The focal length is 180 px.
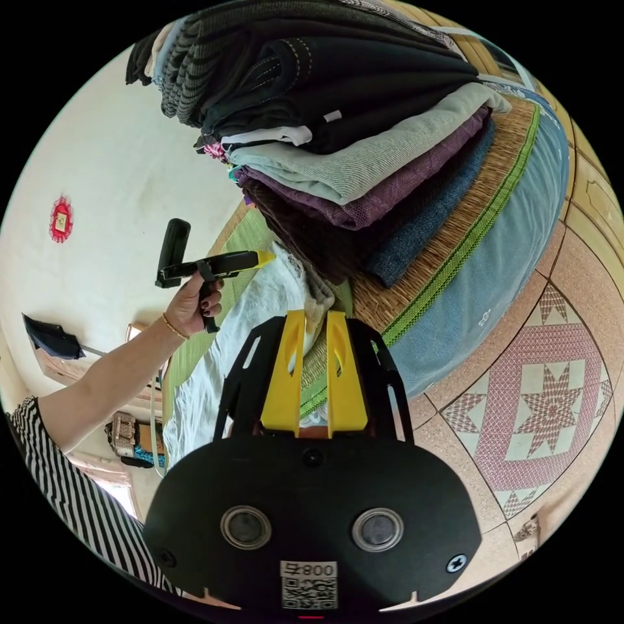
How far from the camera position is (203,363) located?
0.360 metres

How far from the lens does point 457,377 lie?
0.433 m

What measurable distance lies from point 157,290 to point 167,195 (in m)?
0.515

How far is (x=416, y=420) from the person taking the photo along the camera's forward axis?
18.82 inches

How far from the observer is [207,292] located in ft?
0.850

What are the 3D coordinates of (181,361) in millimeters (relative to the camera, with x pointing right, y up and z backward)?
(-519, -176, -615)

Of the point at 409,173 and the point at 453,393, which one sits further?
the point at 453,393

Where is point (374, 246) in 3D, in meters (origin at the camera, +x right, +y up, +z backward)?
(0.047, 0.052, -0.124)

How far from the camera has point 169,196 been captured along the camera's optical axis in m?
0.561

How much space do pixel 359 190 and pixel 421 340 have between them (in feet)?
0.408

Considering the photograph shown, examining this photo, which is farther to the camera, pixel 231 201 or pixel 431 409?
pixel 231 201

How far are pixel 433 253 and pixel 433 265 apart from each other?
0.011 m

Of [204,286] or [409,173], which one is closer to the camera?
[409,173]

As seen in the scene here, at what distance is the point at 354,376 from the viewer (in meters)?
0.076

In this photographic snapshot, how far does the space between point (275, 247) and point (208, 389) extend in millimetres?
303

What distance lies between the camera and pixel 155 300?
2.708ft

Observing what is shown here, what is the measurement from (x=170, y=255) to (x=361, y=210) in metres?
0.280

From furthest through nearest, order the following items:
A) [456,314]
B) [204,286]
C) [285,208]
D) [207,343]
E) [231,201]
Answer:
[231,201], [207,343], [204,286], [285,208], [456,314]

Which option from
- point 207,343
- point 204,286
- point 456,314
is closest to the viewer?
point 456,314

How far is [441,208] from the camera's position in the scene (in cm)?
11.0

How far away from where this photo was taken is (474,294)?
0.119 m

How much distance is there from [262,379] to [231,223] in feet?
2.730

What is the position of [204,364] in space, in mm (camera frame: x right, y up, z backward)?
(-235, -104, -356)
